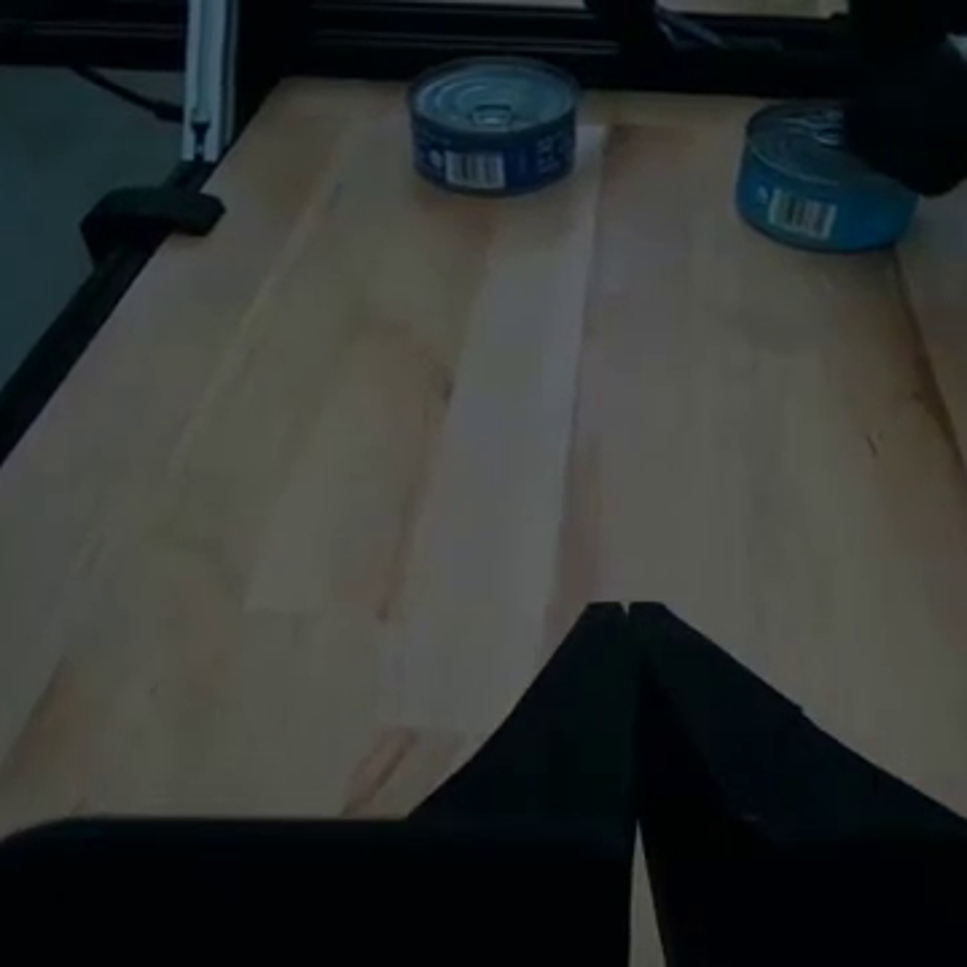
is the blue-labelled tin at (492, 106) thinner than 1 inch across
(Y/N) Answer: N
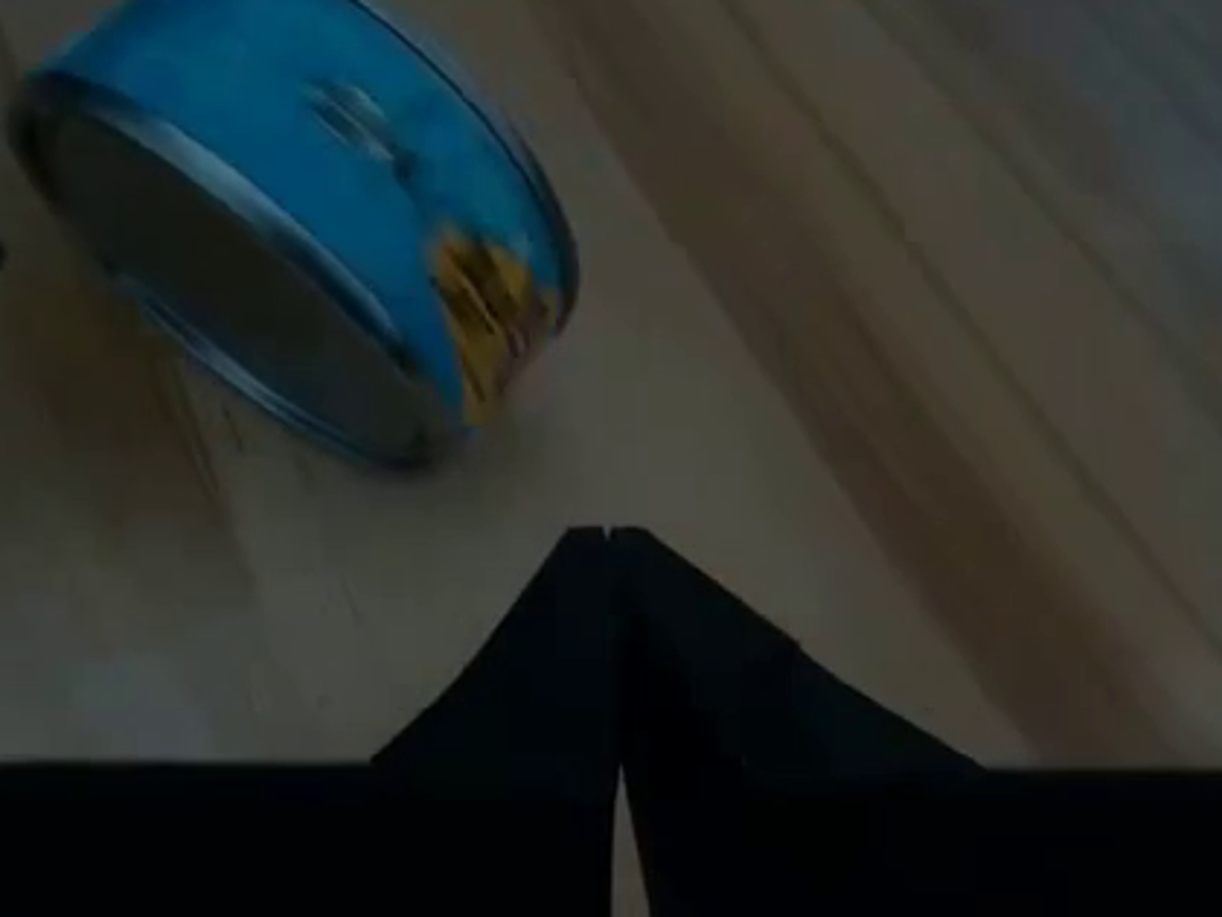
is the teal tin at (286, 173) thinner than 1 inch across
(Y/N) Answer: N
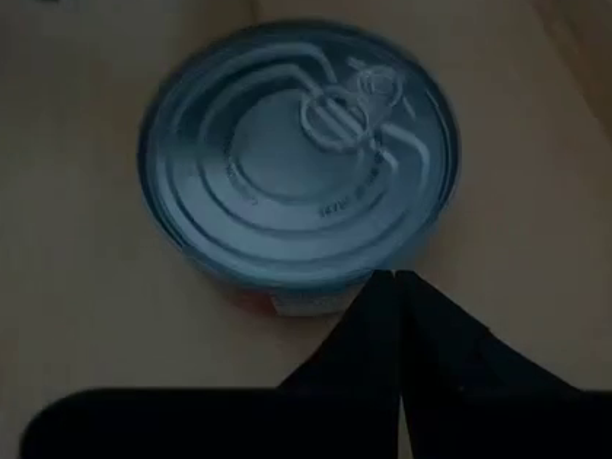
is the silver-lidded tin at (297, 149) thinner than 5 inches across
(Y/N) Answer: Y
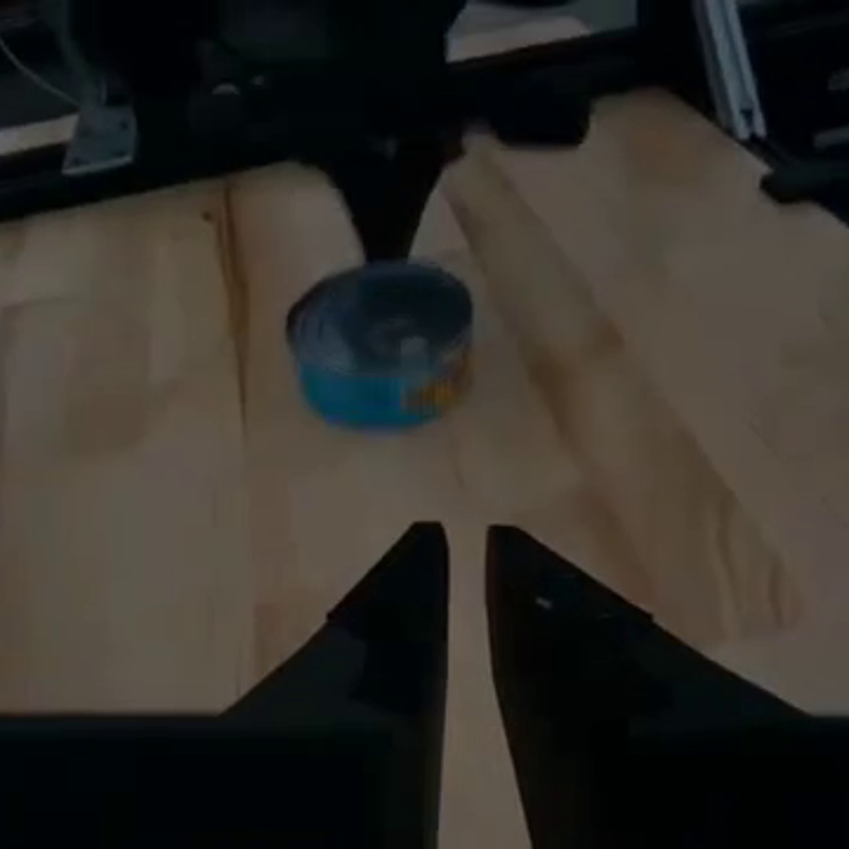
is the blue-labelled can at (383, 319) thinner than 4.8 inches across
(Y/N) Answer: Y
